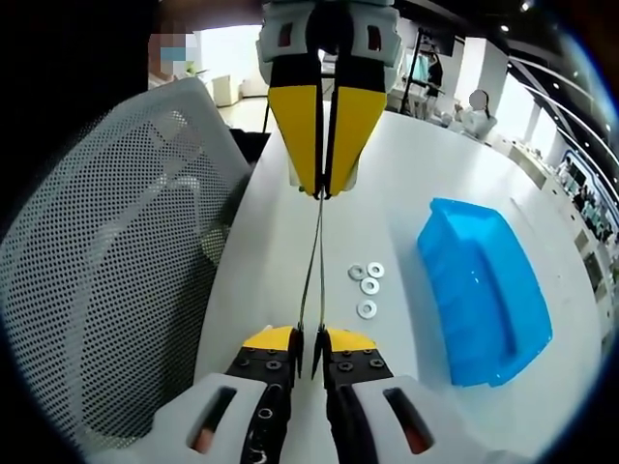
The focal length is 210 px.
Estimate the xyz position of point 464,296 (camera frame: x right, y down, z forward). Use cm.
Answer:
(11.3, 4.5, 11.5)

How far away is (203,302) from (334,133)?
17.9 centimetres

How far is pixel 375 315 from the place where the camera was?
14.4 cm

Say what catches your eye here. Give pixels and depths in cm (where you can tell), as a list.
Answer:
- chair (106, 272)
- container (481, 289)
- tweezers (322, 275)
- table (417, 164): 32.1 cm

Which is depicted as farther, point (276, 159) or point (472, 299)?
point (276, 159)

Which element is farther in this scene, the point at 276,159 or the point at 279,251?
the point at 276,159

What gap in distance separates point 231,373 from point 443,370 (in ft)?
0.503

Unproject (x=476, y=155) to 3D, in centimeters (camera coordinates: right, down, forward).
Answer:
(53.0, -26.1, 46.3)

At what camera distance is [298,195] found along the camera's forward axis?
0.761 feet

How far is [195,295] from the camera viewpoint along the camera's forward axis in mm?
162

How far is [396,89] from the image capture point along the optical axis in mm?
1666

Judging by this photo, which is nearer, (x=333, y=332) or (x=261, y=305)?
(x=333, y=332)

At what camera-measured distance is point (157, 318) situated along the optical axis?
117 millimetres

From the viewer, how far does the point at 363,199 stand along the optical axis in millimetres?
236

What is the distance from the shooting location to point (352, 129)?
0.070m

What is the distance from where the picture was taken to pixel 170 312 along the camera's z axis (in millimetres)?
132

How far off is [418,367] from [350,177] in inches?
5.63

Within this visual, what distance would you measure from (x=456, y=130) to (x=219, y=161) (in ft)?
7.471
